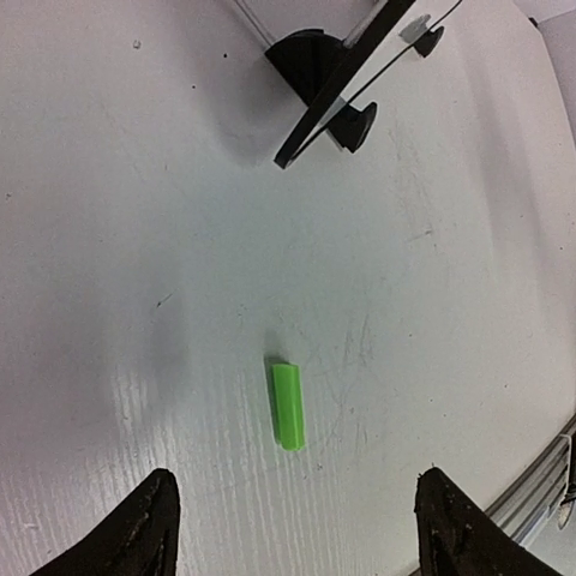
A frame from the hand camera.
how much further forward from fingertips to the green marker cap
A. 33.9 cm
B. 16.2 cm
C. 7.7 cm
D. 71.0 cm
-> C
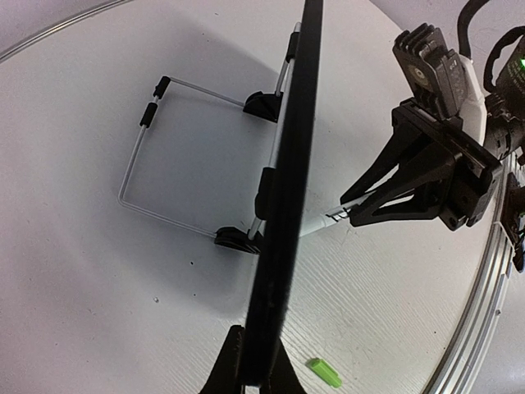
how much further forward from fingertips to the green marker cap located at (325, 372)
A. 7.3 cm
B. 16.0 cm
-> A
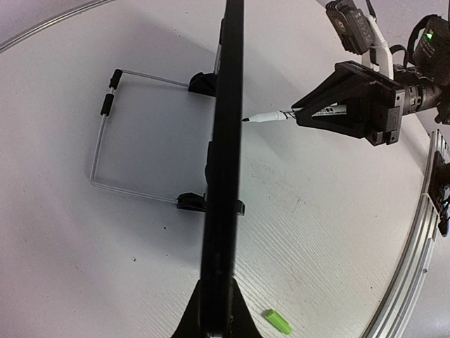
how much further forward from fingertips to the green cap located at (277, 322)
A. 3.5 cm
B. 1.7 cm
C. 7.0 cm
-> C
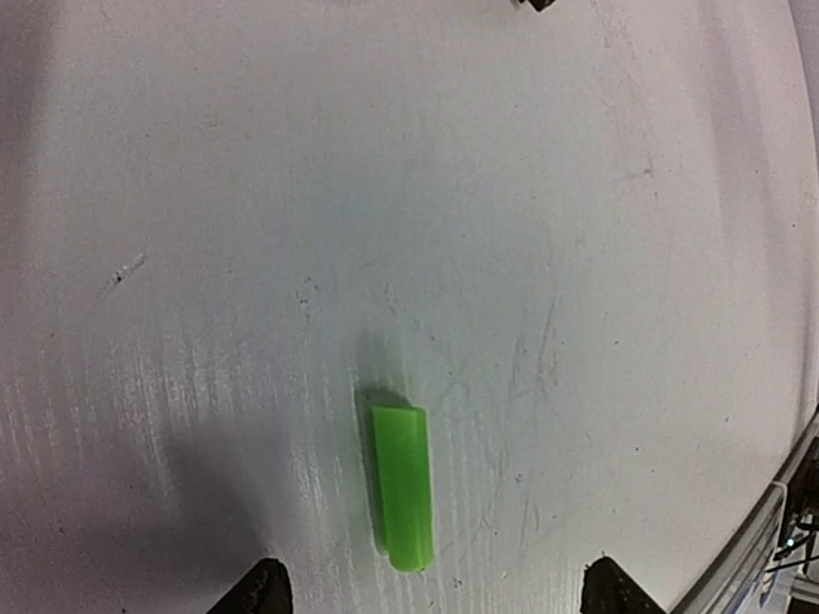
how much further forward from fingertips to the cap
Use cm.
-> 2.1 cm.
